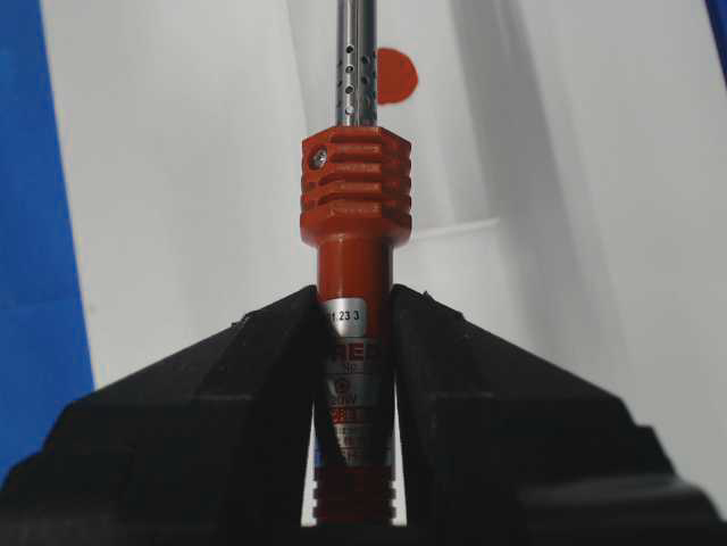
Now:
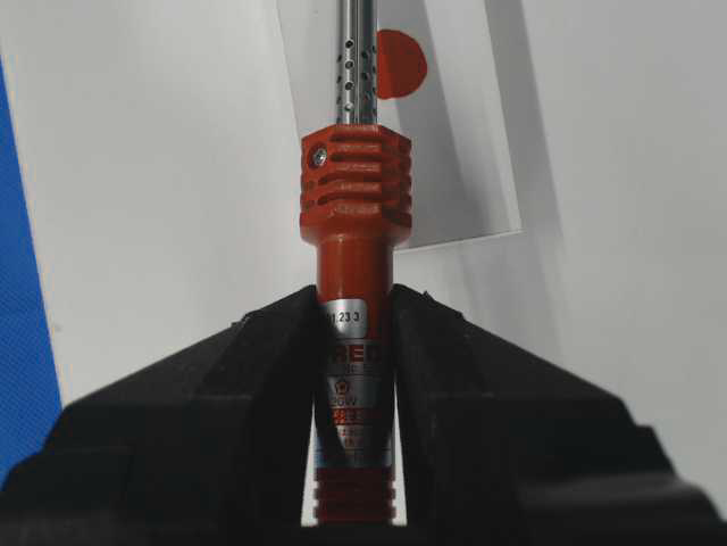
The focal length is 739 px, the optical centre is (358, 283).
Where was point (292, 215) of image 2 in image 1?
[293, 215]
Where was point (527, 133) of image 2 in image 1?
[501, 143]
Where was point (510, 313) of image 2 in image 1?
[487, 297]
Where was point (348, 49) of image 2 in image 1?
[348, 54]
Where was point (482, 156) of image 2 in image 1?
[461, 157]
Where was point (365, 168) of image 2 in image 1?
moved
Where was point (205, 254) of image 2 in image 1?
[220, 246]
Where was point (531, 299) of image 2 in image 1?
[505, 285]
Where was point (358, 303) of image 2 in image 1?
moved
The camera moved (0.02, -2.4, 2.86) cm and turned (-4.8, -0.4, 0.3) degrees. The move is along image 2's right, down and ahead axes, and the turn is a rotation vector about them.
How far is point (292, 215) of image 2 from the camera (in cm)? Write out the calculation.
In image 1: (293, 215)
Lens distortion: small
Corrected for the turn = (293, 215) rotated by (4.8, 0.4, -0.3) degrees = (297, 152)
Parallax in y = 152 - 215 = -63 px
Pixels from centre = 152 - 283 = -131 px
Depth = (focal length * move down - pixels from centre * move ahead) / parallax = (739 * (-2.4) - (-131) * 2.86) / (-63) = (-1773.6 - (-374.66)) / (-63) = -1398.94 / (-63) = 22.2 cm
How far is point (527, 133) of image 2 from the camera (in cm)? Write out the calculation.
In image 1: (501, 143)
Lens distortion: small
Corrected for the turn = (501, 143) rotated by (4.8, 0.4, -0.3) degrees = (508, 77)
Parallax in y = 77 - 133 = -56 px
Pixels from centre = 77 - 283 = -206 px
Depth = (focal length * move down - pixels from centre * move ahead) / parallax = (739 * (-2.4) - (-206) * 2.86) / (-56) = (-1773.6 - (-589.16)) / (-56) = -1184.44 / (-56) = 21.2 cm
